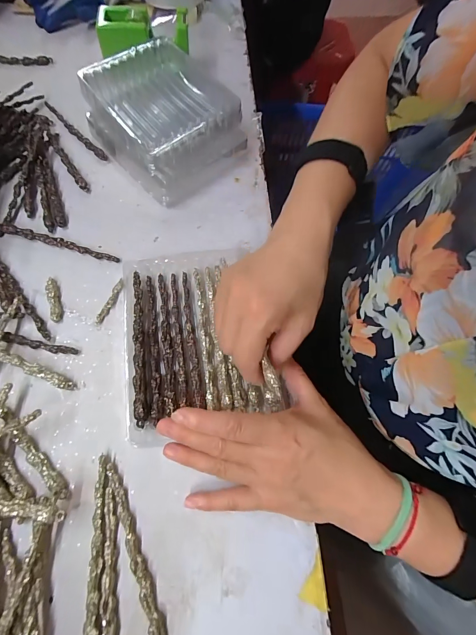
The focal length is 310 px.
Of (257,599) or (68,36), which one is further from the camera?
(68,36)

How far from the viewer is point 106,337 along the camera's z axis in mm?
314

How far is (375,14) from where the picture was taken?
1.683m

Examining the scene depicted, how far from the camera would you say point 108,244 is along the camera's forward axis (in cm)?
35.1

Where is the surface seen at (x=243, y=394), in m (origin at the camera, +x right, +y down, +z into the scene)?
(0.002, 0.069, 0.301)

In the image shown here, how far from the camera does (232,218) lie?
377 mm

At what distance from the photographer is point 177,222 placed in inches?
14.53

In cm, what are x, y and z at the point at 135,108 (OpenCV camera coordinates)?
(-14.0, -28.1, 38.5)

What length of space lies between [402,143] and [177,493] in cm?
38.2

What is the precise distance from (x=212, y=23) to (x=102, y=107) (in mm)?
326

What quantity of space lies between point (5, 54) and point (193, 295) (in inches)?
20.51

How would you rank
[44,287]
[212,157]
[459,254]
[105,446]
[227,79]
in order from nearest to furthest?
[459,254]
[105,446]
[44,287]
[212,157]
[227,79]

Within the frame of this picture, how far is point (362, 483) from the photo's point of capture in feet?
0.838

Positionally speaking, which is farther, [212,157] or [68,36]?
[68,36]

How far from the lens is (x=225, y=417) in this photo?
249mm

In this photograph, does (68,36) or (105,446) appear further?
(68,36)

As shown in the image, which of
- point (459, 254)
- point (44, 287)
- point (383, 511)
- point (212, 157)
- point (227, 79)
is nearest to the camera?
point (459, 254)

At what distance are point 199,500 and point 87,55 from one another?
2.196 feet

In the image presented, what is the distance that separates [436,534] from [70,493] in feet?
0.935

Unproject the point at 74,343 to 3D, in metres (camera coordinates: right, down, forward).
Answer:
(-0.170, 0.025, 0.309)

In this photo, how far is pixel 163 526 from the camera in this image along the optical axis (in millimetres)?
269

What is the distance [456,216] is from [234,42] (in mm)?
543

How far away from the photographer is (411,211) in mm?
230
